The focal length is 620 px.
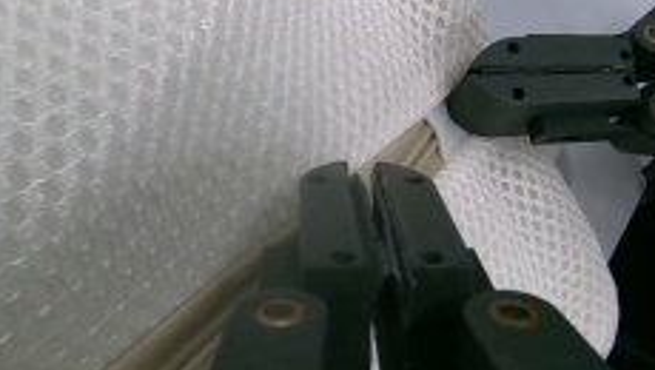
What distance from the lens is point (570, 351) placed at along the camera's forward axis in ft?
0.214

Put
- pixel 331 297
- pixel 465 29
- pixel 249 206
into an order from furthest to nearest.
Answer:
pixel 465 29
pixel 249 206
pixel 331 297

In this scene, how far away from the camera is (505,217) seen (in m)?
0.157

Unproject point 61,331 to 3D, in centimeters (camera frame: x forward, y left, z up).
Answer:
(9.1, 4.0, -2.2)

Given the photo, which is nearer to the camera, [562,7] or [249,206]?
[249,206]

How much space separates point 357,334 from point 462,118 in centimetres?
9.0

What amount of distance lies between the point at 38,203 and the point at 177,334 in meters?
0.028

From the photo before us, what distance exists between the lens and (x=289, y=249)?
0.091 meters

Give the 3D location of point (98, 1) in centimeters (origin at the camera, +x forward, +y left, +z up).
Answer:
(9.7, 3.7, 3.0)

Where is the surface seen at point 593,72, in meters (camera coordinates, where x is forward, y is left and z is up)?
(0.148, -0.063, 0.027)

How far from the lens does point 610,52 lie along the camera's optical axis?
5.88 inches

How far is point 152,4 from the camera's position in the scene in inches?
4.04

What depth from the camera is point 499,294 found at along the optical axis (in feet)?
0.245

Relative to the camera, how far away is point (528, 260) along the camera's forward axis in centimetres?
15.8

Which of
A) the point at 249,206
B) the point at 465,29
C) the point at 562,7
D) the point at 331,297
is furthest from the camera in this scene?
the point at 562,7

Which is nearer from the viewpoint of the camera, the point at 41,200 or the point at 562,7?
the point at 41,200

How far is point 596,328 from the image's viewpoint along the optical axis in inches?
6.58

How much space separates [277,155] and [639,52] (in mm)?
98

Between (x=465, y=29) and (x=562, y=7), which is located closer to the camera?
(x=465, y=29)

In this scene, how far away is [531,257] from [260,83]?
0.084 metres

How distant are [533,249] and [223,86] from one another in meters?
0.092

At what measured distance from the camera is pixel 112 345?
0.093m

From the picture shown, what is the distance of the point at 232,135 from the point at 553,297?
0.313 feet
